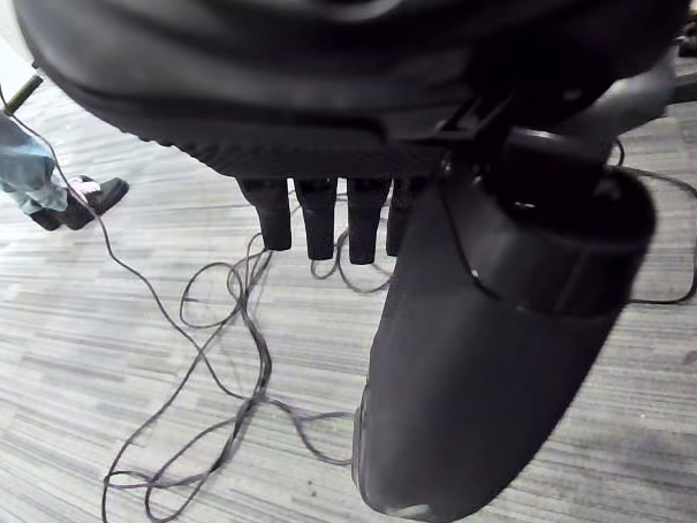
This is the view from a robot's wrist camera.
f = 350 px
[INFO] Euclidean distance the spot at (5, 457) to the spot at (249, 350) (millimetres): 690
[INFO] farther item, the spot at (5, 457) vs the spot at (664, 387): spot at (5, 457)
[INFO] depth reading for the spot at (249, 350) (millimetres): 759
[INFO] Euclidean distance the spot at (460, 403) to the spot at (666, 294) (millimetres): 687
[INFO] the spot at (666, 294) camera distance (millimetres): 544
